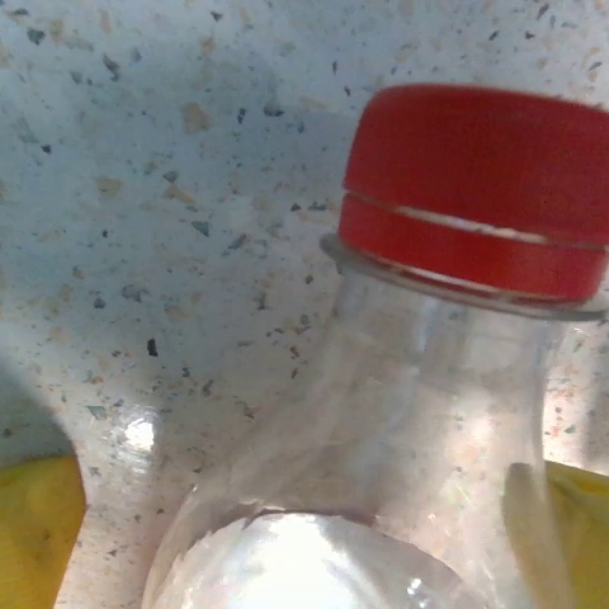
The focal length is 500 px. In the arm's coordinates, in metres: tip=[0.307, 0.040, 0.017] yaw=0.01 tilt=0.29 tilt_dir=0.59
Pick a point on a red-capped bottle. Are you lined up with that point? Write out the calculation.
Red-capped bottle: at (385, 489)
Where the gripper would land: (291, 484)
Offset right in the picture ≈ 0.017 m
Offset up in the picture ≈ -0.001 m
Picture right, in the arm's axes = (cos(yaw), sin(yaw)) = (cos(0.01), sin(0.01)) = (1.000, 0.010)
Picture up, in the arm's axes = (-sin(yaw), cos(yaw)) = (-0.010, 1.000)
Move = offset right × picture right + offset up × picture up = 0.017 × (1.000, 0.010) + (-0.001) × (-0.010, 1.000) = (0.017, -0.001) m
Goal = tip + move = (0.307, 0.040) + (0.017, -0.001) = (0.324, 0.039) m
Length of the move = √(0.017² + (-0.001)²) = 0.017 m
Lined up (within 0.02 m)? 0.017 < 0.02, so yes
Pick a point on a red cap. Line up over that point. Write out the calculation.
Red cap: at (543, 168)
Where the gripper would land: (291, 484)
Offset right in the picture ≈ 0.024 m
Offset up in the picture ≈ 0.059 m
Picture right, in the arm's axes = (cos(yaw), sin(yaw)) = (cos(0.01), sin(0.01)) = (1.000, 0.010)
Picture up, in the arm's axes = (-sin(yaw), cos(yaw)) = (-0.010, 1.000)
Move = offset right × picture right + offset up × picture up = 0.024 × (1.000, 0.010) + 0.059 × (-0.010, 1.000) = (0.023, 0.059) m
Goal = tip + move = (0.307, 0.040) + (0.023, 0.059) = (0.330, 0.099) m
Length of the move = √(0.023² + 0.059²) = 0.063 m
Lined up to begin with (within 0.02 m)? 0.063 ≥ 0.02, so no
